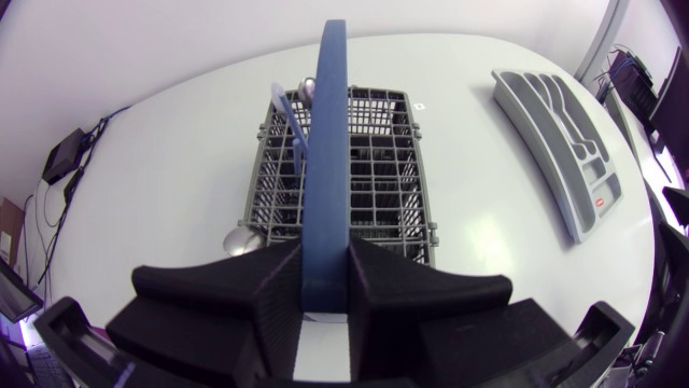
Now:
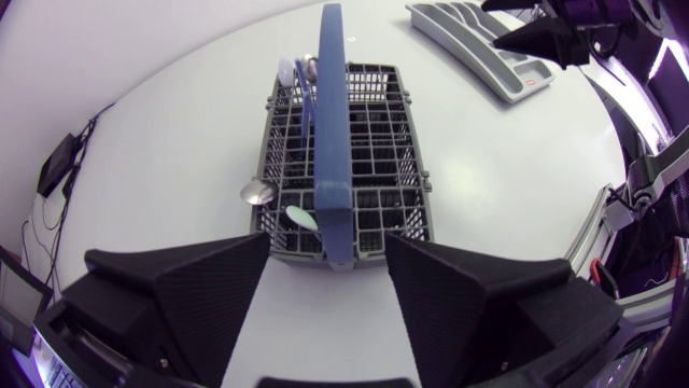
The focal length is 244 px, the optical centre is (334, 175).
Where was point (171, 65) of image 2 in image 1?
[193, 78]
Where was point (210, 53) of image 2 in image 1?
[238, 76]
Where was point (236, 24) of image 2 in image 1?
[277, 41]
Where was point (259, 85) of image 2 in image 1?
hidden
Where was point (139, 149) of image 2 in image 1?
[137, 188]
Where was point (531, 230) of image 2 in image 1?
out of view
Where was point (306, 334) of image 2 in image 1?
out of view
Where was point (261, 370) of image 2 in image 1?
out of view
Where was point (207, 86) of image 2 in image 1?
[223, 130]
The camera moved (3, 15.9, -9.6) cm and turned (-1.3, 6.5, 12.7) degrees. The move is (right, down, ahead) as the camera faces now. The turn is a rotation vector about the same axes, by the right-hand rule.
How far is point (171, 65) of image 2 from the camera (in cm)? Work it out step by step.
Match in image 1: (193, 78)
Lens distortion: too large to triangulate
Depth by eye ~ 53.7 cm
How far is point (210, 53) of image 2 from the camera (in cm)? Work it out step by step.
Match in image 1: (238, 76)
Lens distortion: too large to triangulate
Depth by eye ~ 53.3 cm
